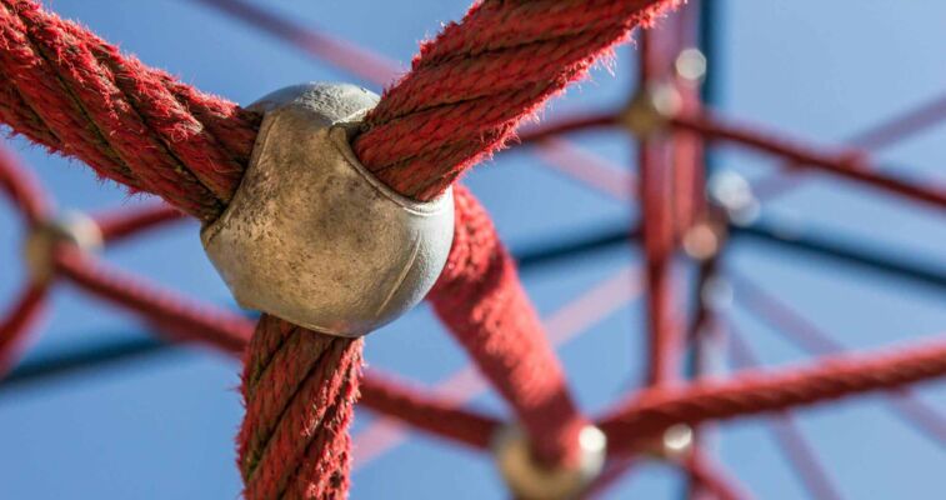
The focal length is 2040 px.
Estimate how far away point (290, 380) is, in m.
1.045
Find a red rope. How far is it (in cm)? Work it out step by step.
Position in the image: (240, 333)
Endpoints: (60, 265), (487, 438)
Size in pixels = √((487 − 60)² + (438 − 265)²) = 461 px
Actual size ≈ 38.0 cm
Distance = focal length × actual size / size in pixels = 2040 × 38.0 / 461 = 168.2 cm
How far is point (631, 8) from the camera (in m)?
0.959
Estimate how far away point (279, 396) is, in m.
1.046
